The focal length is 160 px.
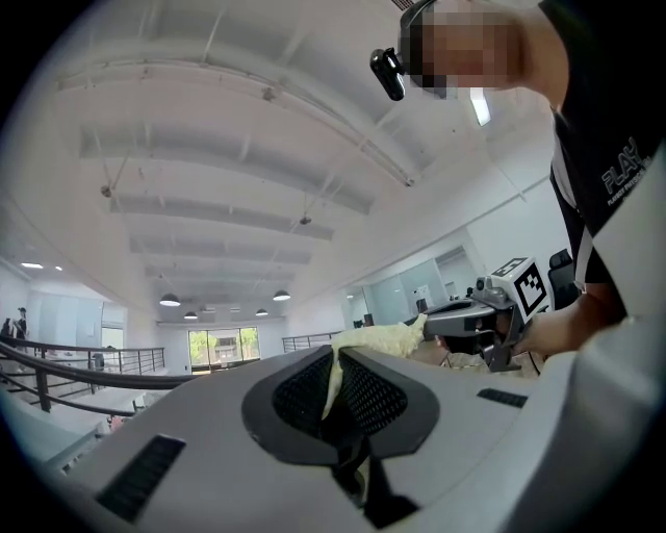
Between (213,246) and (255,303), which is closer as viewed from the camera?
(213,246)

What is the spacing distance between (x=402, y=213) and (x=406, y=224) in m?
0.261

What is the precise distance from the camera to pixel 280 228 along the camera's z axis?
3946 mm

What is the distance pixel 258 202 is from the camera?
10.279ft

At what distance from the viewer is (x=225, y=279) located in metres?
5.179

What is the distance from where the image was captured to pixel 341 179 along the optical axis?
9.381 ft

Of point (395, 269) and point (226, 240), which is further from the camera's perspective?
point (395, 269)

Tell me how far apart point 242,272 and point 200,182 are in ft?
11.796

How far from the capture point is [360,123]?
166.5cm

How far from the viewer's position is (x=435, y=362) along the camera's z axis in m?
0.995

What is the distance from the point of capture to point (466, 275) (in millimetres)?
4660

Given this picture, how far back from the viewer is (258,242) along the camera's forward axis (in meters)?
4.404

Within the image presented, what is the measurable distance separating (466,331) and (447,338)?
0.041 m

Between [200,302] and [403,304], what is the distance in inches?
320.64

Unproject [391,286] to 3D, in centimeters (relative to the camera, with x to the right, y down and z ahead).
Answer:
(211.6, 67.9, 532.8)

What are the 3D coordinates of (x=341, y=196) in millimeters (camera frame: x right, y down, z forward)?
(213, -1560, 3230)

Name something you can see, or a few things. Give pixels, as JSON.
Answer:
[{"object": "yellow cloth", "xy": [335, 375]}]
